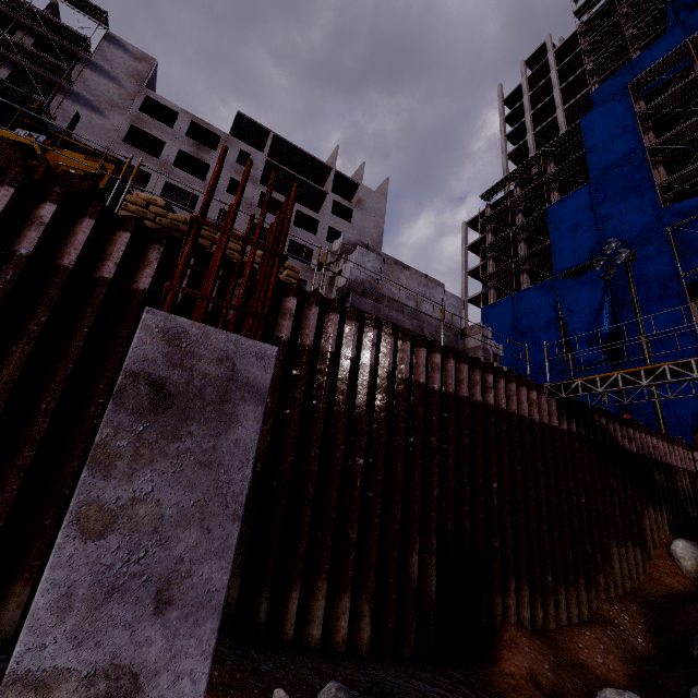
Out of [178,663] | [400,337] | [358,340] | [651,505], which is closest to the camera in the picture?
[178,663]

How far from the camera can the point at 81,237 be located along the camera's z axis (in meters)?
5.37

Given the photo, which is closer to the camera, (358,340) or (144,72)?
(358,340)

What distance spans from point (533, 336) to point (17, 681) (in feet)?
115

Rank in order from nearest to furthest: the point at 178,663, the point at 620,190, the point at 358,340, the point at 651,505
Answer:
the point at 178,663, the point at 358,340, the point at 651,505, the point at 620,190

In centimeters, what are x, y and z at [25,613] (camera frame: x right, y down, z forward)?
(-378, 309, 408)

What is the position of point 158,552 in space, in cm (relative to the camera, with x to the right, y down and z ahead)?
(-71, 75, 129)

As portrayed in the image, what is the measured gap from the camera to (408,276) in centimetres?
1009

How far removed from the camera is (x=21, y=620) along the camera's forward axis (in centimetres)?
404

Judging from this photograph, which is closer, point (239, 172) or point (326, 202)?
point (239, 172)

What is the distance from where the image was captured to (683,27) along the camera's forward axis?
31953mm

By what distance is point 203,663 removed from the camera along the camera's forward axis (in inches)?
50.3

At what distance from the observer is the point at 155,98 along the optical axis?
32750 millimetres

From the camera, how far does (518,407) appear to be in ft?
33.5

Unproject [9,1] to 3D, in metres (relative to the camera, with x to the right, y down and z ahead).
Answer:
(-26.69, -27.29, 27.42)

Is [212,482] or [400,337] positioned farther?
[400,337]

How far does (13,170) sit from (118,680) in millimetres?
6910

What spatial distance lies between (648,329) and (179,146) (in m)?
41.4

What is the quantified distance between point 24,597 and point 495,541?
8.47 metres

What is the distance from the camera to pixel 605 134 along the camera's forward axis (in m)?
31.0

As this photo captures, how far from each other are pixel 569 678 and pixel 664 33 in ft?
180

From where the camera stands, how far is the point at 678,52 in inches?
1116

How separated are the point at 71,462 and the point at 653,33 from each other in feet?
208
